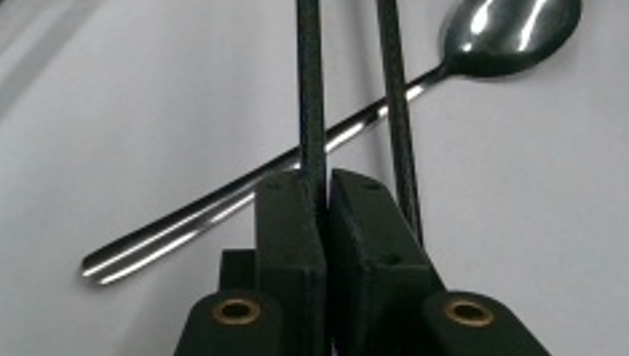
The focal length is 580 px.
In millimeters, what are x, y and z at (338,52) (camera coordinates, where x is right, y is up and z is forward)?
(8, 43, 200)

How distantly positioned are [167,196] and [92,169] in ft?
0.077

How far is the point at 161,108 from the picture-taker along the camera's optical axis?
177 mm

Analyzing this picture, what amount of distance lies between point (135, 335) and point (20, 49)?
0.105 meters

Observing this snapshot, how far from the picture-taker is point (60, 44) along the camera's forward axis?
18.5 centimetres

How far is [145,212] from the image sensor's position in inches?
6.14

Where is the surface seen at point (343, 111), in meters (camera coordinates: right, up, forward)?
(0.009, 0.021, 0.186)

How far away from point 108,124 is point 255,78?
0.161 feet

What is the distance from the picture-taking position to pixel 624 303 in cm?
16.3

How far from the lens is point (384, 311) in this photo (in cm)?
7.6

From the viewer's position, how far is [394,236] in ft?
0.274

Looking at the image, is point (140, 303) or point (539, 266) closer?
point (140, 303)

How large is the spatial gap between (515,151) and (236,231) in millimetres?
91

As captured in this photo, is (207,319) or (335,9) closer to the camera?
(207,319)

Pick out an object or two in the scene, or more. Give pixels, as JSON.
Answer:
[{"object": "black chopstick", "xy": [306, 22]}]

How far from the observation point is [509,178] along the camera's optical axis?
180mm

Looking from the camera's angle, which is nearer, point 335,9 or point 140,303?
point 140,303

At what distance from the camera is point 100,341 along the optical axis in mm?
135
